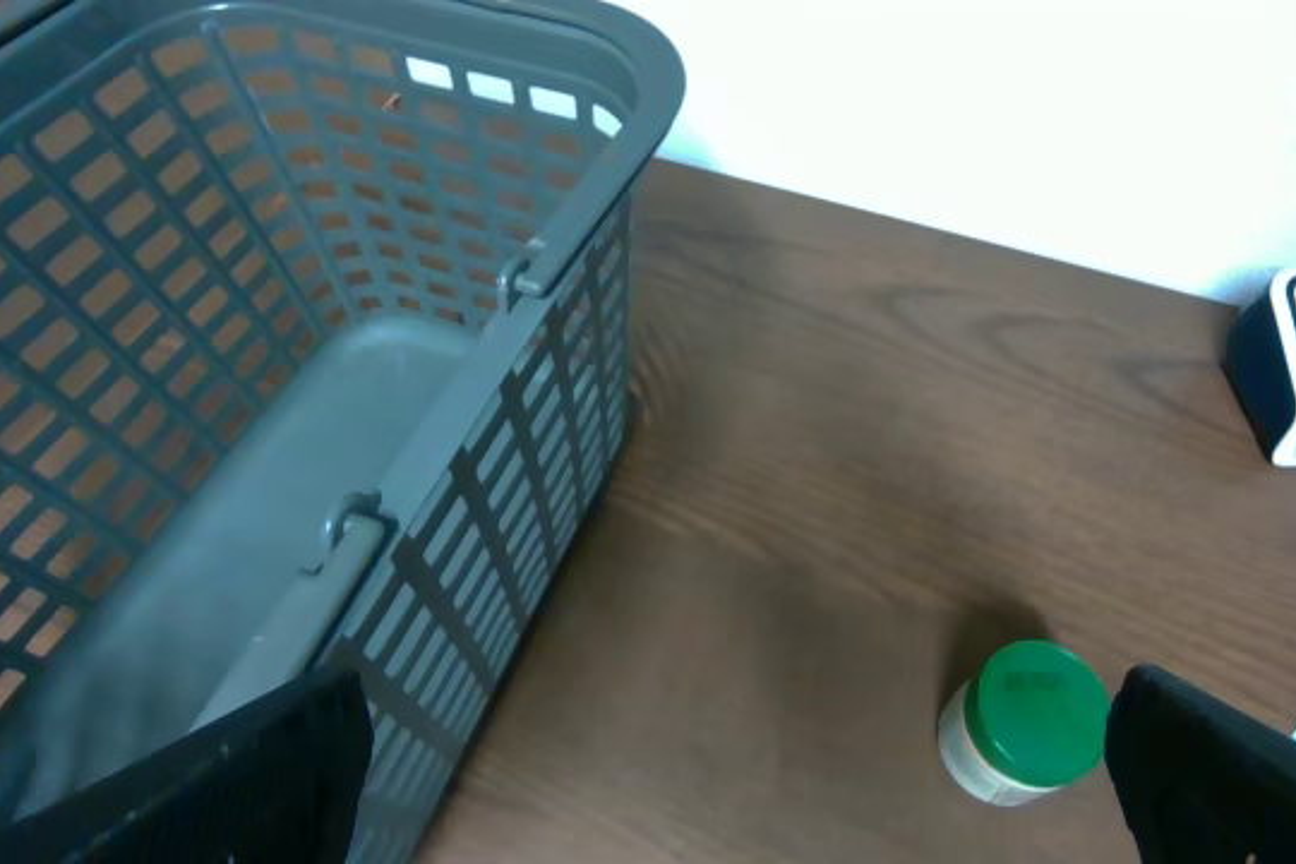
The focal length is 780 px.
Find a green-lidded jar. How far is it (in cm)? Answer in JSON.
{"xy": [1023, 718], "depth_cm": 37.2}
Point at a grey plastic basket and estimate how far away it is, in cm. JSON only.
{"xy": [298, 188], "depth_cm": 46.2}
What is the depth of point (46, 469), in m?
0.39
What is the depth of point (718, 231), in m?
0.67
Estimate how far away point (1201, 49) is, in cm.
50.5
